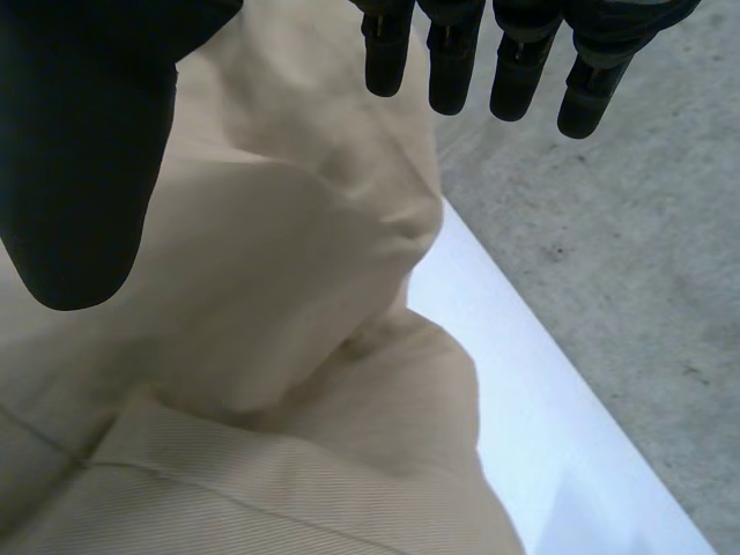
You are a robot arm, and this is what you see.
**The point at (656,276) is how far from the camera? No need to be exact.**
Around 21 inches

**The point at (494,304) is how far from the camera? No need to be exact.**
Around 21 inches

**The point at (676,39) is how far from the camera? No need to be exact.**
Around 20 inches

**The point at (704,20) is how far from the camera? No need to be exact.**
Around 19 inches

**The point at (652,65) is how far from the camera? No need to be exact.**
Around 21 inches

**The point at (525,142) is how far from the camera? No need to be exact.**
Around 24 inches

